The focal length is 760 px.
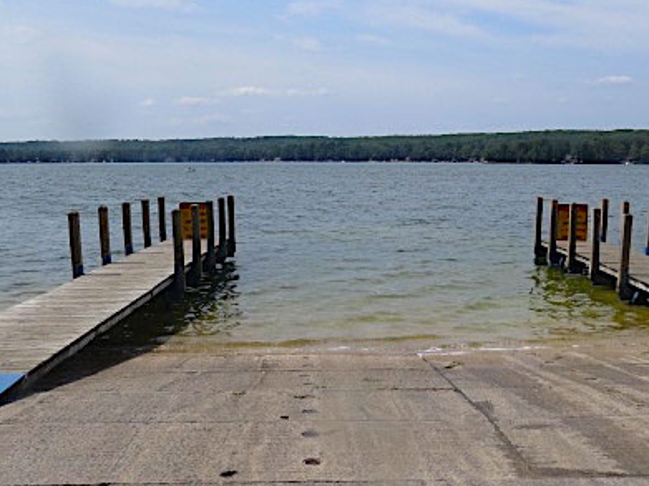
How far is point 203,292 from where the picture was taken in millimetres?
18037

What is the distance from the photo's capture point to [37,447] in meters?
5.88

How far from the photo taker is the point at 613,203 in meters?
54.7

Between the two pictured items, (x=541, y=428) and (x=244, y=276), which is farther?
(x=244, y=276)

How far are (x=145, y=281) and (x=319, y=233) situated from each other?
18.1m

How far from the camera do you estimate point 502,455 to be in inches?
221

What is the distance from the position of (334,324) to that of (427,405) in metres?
7.35

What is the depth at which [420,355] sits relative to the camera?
10.2 metres

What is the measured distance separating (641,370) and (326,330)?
6293 mm

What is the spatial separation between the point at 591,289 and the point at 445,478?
45.4 ft

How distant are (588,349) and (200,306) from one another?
8.49 metres

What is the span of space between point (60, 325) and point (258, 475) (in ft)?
20.2

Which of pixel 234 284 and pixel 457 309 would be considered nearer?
pixel 457 309

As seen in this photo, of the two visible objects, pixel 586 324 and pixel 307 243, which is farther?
pixel 307 243

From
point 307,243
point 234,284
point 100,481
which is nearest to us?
point 100,481

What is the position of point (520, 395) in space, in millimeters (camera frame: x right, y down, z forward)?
(1972, 1538, 7526)

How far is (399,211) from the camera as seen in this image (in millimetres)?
45786

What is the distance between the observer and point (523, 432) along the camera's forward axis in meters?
6.22

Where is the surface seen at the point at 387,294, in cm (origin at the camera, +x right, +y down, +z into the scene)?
(149, 121, 1777)

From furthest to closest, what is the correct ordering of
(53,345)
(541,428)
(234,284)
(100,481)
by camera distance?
(234,284)
(53,345)
(541,428)
(100,481)

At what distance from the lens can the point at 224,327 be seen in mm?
14237

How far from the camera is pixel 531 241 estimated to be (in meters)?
29.6

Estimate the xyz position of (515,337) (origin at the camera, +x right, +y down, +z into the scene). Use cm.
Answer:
(338, 168, 1327)
